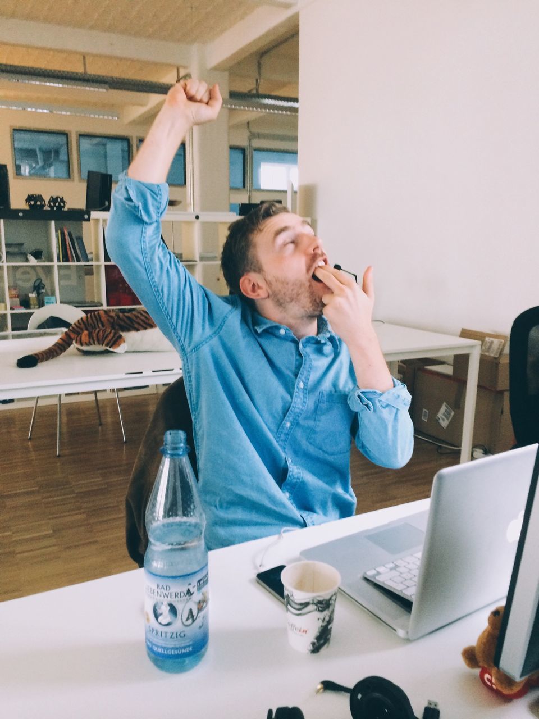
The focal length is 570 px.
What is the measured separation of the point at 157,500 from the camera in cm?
83

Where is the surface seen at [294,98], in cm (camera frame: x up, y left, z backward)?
(322, -31, -707)

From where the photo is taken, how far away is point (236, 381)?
1.15m

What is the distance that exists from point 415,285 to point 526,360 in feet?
7.20

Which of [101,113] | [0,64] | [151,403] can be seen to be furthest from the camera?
[101,113]

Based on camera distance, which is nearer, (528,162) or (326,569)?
(326,569)

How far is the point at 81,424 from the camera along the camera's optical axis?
407 centimetres

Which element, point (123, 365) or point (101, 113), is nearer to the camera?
point (123, 365)

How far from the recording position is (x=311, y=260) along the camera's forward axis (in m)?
1.17

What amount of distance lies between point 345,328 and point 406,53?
3569 mm

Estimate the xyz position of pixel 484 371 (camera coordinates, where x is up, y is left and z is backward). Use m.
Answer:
(-0.07, -1.24, -3.31)

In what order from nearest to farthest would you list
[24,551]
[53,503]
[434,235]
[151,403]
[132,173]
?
[132,173] < [24,551] < [53,503] < [434,235] < [151,403]

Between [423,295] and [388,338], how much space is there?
0.75 m

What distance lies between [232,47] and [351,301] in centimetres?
589

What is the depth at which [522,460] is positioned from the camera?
0.67 metres

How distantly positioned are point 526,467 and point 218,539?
63 centimetres

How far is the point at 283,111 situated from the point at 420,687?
7.18 metres

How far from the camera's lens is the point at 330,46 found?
4.68 metres

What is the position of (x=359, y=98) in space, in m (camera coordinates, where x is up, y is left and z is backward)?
(2.00, -0.69, -4.40)

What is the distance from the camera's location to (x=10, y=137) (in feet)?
28.6

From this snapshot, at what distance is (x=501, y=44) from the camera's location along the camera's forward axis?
3.18 meters

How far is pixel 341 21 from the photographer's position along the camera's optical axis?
4.50 meters

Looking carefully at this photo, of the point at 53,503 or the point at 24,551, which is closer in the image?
the point at 24,551
